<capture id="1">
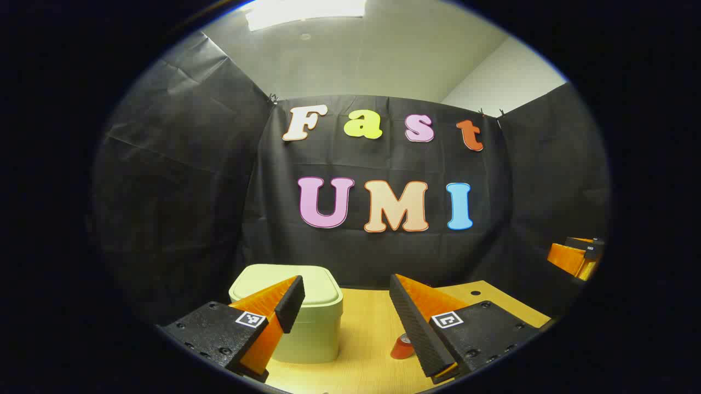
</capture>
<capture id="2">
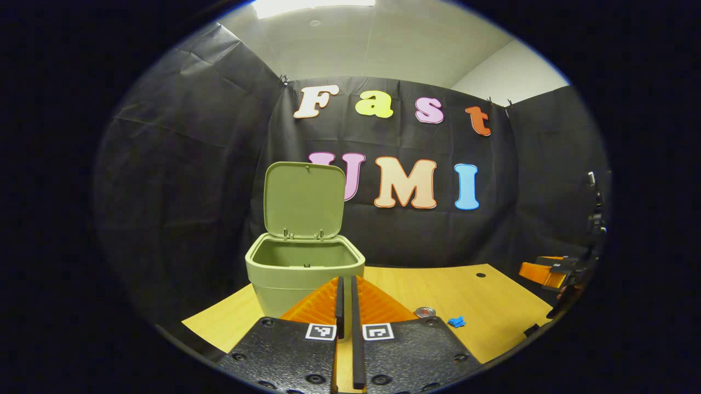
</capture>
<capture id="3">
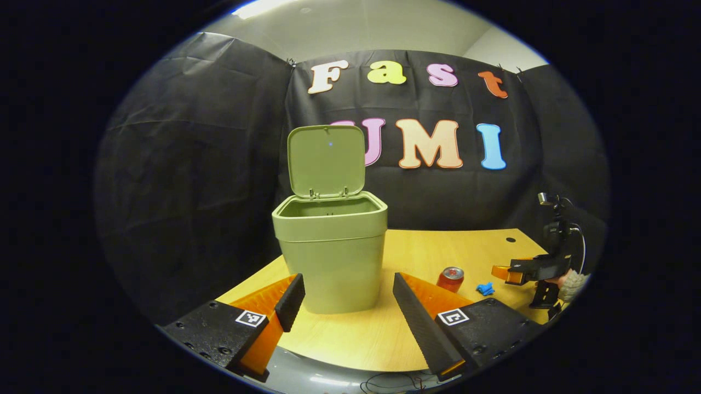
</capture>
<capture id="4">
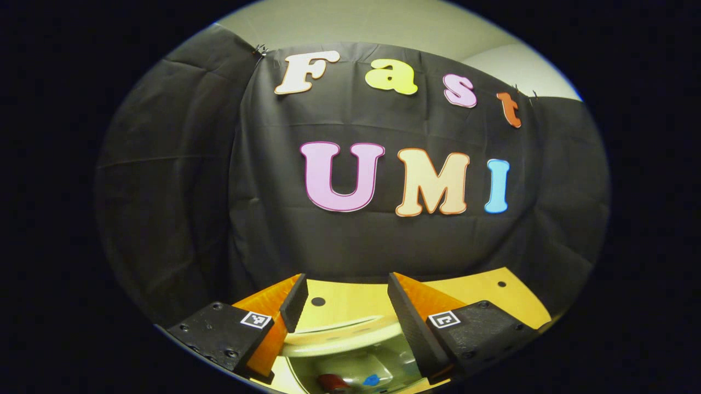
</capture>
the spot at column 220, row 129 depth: 46.3 cm
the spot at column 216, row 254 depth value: 50.9 cm
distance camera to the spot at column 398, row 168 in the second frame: 87.2 cm
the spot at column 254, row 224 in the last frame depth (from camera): 66.1 cm
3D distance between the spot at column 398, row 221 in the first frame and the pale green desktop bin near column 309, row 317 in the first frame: 71.7 cm
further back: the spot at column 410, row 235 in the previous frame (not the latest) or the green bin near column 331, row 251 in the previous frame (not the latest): the spot at column 410, row 235 in the previous frame (not the latest)
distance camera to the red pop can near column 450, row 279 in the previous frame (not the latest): 29.0 cm
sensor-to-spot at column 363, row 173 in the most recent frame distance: 61.6 cm
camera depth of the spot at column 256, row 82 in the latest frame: 50.3 cm
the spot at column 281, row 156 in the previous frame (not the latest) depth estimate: 96.8 cm
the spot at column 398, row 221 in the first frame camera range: 84.6 cm
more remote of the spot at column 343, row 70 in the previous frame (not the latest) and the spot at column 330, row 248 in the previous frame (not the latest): the spot at column 343, row 70 in the previous frame (not the latest)
